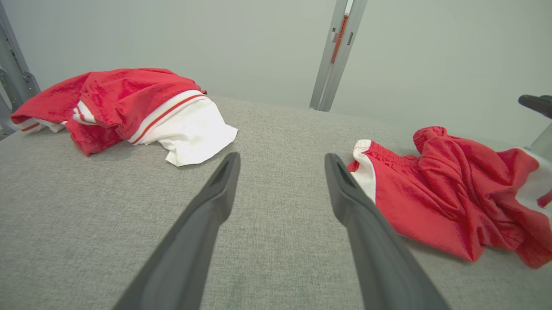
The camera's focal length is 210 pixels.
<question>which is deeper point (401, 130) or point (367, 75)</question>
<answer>Point (367, 75)</answer>
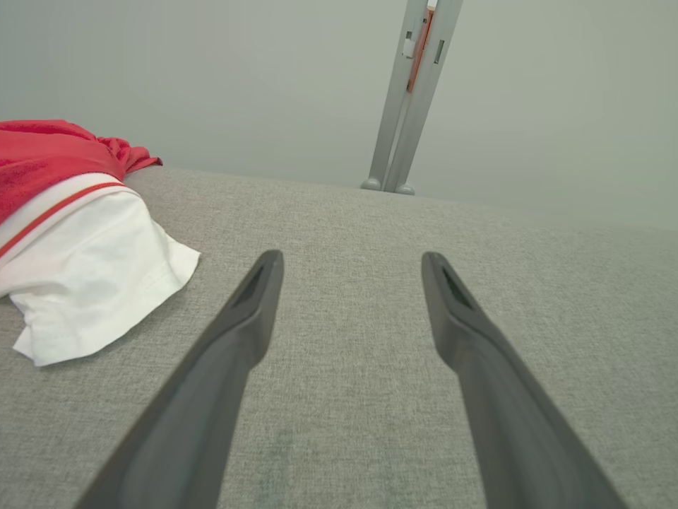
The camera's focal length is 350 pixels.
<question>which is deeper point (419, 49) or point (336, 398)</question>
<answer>Point (419, 49)</answer>
